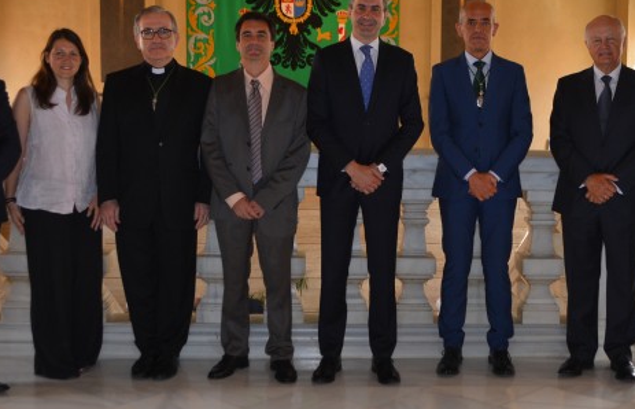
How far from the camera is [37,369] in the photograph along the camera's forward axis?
159 inches

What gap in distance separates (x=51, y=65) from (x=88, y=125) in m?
0.28

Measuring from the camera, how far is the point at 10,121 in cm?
377

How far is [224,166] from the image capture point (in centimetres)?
386

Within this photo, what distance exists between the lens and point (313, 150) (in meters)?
4.37

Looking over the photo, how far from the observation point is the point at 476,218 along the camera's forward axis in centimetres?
401

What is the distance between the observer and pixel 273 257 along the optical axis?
3923 millimetres

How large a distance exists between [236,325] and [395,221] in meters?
0.82

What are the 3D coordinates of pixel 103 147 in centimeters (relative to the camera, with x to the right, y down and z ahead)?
(-88, -23, 387)

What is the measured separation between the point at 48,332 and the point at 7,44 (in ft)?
26.9

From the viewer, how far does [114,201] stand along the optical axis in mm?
3903

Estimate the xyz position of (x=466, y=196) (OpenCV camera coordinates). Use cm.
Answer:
(63, -3, 393)

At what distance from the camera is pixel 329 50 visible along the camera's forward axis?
12.8 ft

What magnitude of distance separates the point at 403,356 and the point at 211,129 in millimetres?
1389

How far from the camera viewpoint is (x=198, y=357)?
431cm

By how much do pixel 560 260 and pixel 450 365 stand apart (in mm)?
808

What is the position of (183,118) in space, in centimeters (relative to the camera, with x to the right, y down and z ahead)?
(-55, -35, 388)

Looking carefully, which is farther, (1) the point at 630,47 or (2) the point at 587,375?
(1) the point at 630,47

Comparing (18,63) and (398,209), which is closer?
(398,209)

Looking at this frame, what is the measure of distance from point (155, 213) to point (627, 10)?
8812 mm

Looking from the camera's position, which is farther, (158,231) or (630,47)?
(630,47)
